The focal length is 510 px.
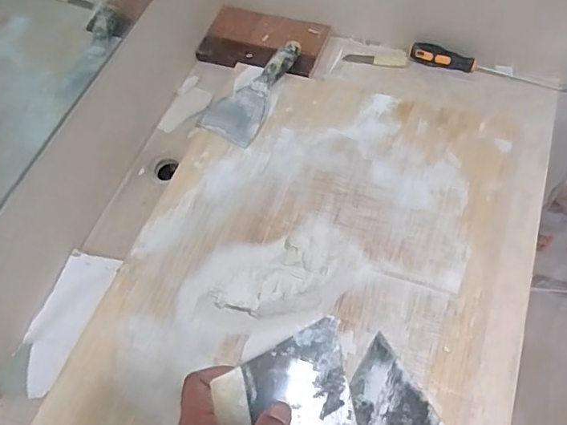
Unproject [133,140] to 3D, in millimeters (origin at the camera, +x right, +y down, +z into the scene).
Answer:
(-221, -107, 772)

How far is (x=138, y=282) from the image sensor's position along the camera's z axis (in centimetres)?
65.8

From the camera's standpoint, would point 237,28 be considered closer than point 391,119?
No

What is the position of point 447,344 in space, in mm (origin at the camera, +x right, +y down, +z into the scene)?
(192, 154, 583)

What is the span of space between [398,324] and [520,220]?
0.749 feet

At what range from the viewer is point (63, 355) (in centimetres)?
64.6

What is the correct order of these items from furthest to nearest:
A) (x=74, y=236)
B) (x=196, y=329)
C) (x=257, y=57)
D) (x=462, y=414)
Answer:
(x=257, y=57) > (x=74, y=236) > (x=196, y=329) > (x=462, y=414)

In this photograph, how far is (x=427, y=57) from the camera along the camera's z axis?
798mm

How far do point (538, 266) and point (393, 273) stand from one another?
38.82 inches

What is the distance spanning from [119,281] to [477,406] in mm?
457

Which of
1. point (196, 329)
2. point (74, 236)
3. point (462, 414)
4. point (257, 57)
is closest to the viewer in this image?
point (462, 414)

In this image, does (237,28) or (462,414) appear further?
(237,28)

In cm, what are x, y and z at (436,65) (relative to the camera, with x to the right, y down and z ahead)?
(24.8, -23.8, 80.7)

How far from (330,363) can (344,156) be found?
0.40 meters

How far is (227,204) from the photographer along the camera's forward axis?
0.70 m

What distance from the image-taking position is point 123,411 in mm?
588

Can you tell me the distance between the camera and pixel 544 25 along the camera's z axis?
72.0 cm

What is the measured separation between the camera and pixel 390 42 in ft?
2.75

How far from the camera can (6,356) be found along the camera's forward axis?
0.64 metres

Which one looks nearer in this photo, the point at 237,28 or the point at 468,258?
the point at 468,258

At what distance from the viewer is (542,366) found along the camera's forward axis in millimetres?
1316

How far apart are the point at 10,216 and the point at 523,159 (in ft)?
2.16

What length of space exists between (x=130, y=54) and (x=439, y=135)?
0.46 metres
